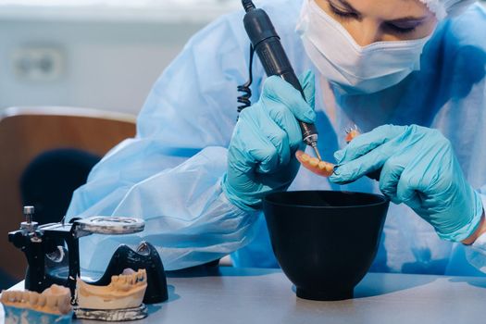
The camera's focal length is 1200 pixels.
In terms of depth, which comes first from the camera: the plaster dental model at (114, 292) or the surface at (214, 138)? The plaster dental model at (114, 292)
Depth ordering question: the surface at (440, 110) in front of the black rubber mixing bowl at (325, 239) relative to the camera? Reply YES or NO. NO
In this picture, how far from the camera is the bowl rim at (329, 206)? About 1.19 meters
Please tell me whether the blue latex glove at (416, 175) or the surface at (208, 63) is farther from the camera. The surface at (208, 63)
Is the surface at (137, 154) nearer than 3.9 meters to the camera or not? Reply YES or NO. YES
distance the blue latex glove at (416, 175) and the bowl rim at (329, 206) About 0.11 meters
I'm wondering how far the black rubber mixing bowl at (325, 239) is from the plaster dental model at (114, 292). About 0.21 meters
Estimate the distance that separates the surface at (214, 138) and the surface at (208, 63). About 0.12 meters
